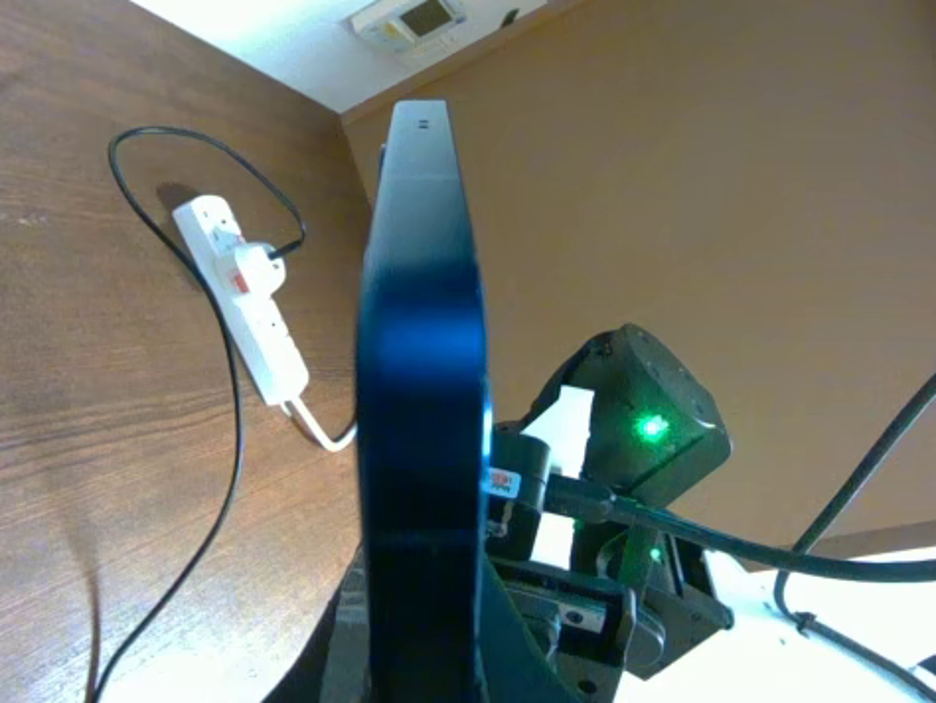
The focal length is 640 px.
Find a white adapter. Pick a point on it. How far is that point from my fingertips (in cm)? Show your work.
Where the fingertips would meet: pixel (421, 575), depth ≈ 9.5 cm
White adapter: pixel (243, 275), depth ≈ 56.5 cm
Ahead = object depth − fingertip depth = 56.5 − 9.5 = 47.0 cm
Right of the fingertips ≈ -16.1 cm
Down from the fingertips ≈ -9.8 cm
Distance = √(ahead² + right² + down²) = √(47.0² + (-16.1)² + (-9.8)²) = 50.6 cm
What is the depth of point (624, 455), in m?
0.270
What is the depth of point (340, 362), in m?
0.777
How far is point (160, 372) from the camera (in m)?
0.508
